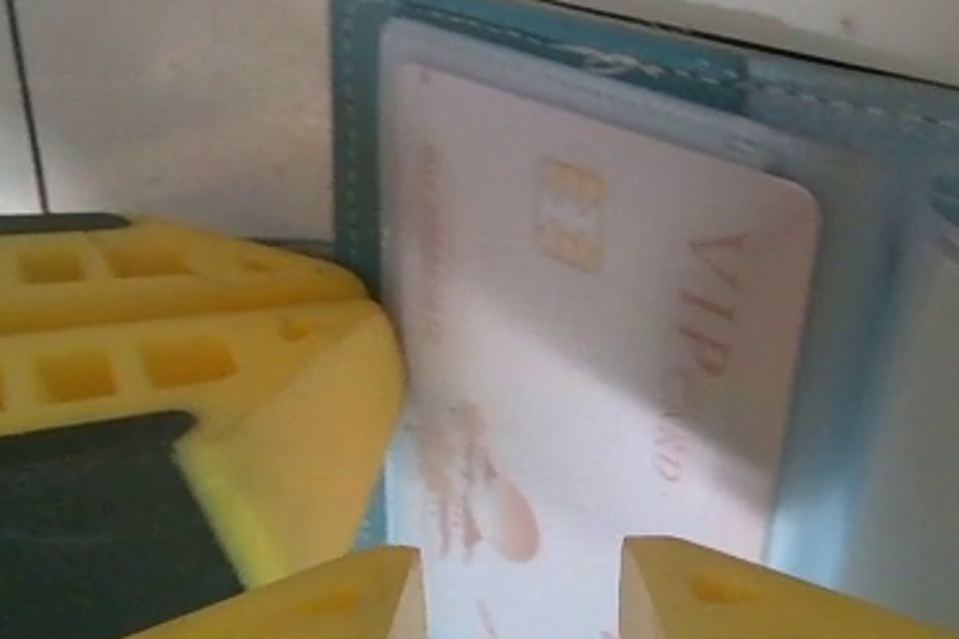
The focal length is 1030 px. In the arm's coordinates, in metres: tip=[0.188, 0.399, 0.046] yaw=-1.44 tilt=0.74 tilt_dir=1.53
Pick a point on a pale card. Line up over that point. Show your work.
Pale card: at (656, 336)
Spot straight below the gripper: (684, 466)
Offset right in the image ≈ -0.004 m
Offset up in the image ≈ 0.015 m
Image right, in the arm's axes = (cos(yaw), sin(yaw)) = (cos(-1.44), sin(-1.44)) = (0.130, -0.991)
Image up, in the arm's axes = (-sin(yaw), cos(yaw)) = (0.991, 0.130)
Move = offset right × image right + offset up × image up = -0.004 × (0.130, -0.991) + 0.015 × (0.991, 0.130) = (0.014, 0.006) m
Target = tip + move = (0.188, 0.399) + (0.014, 0.006) = (0.202, 0.405) m
Length of the move = √(0.014² + 0.006²) = 0.015 m
Lined up before the move (within 0.02 m)? 0.015 < 0.02, so yes
